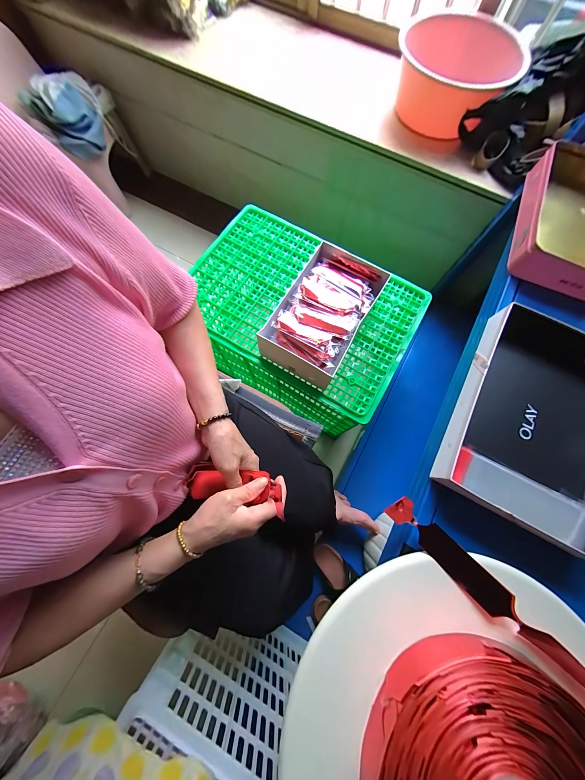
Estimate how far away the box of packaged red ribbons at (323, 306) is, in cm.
65.3
